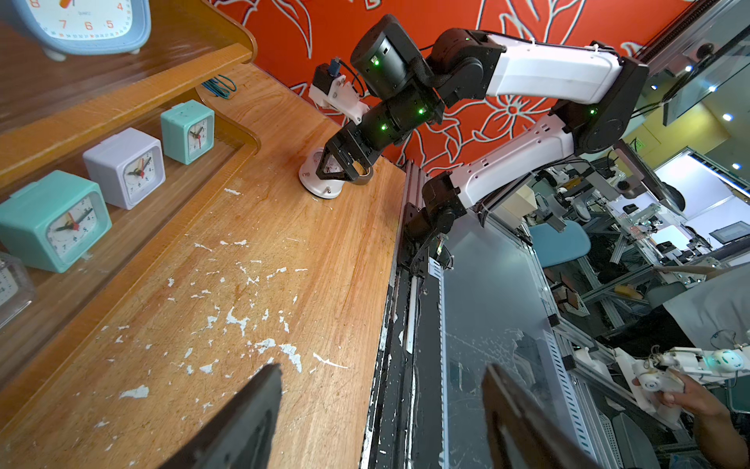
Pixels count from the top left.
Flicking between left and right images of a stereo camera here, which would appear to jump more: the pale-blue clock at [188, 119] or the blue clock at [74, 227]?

the blue clock

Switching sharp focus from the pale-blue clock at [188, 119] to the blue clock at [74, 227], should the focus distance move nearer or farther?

nearer

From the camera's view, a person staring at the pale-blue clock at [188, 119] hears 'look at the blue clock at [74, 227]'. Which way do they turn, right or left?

left

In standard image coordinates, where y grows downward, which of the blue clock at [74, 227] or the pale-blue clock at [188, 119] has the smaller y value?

the pale-blue clock

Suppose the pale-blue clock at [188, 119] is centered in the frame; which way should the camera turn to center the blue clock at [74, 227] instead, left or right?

left

